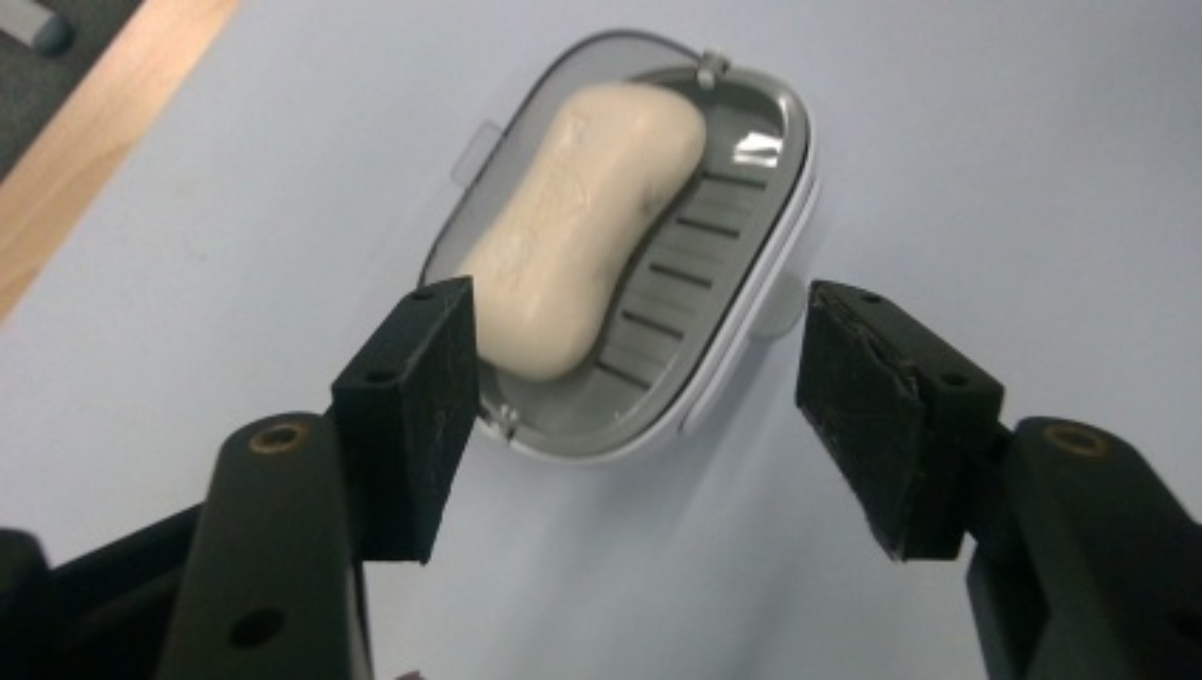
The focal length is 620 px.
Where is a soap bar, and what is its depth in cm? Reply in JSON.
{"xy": [616, 162], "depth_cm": 17.1}
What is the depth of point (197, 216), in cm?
23.7
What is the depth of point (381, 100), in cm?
24.2
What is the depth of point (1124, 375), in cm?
20.5
